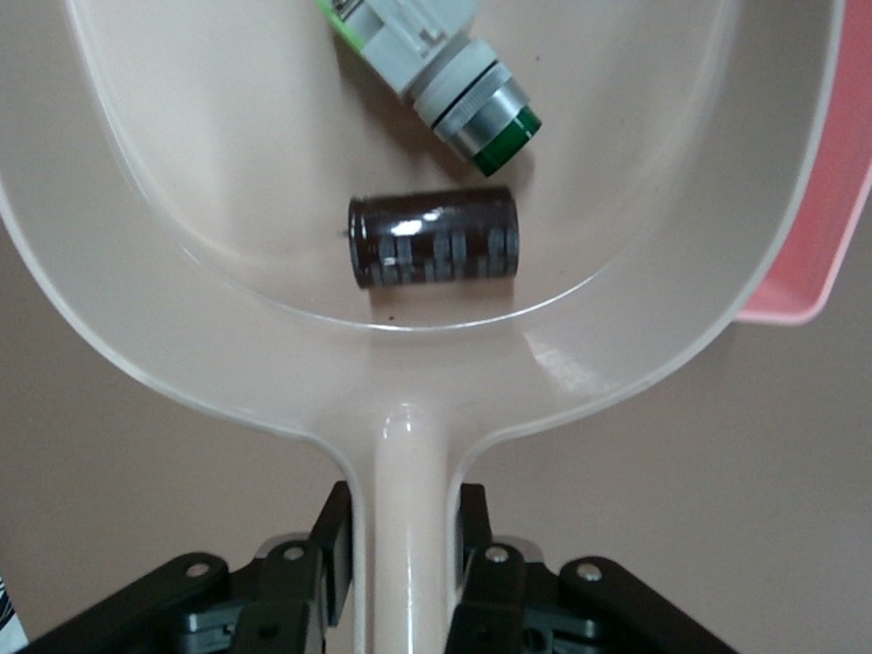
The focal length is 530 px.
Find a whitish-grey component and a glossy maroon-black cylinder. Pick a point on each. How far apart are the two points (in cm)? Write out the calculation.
Whitish-grey component: pixel (432, 71), depth: about 15.8 cm
Glossy maroon-black cylinder: pixel (436, 237), depth: about 16.8 cm
Difference in the image plane: about 4.8 cm
Depth difference = 16.8 - 15.8 = 1.0 cm
Total distance = sqrt(difference in the image plane^2 + depth difference^2) = sqrt(4.8^2 + 1.0^2) = 4.9 cm
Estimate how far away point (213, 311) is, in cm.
16.4
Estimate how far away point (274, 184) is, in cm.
17.3
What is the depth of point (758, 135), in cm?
14.5
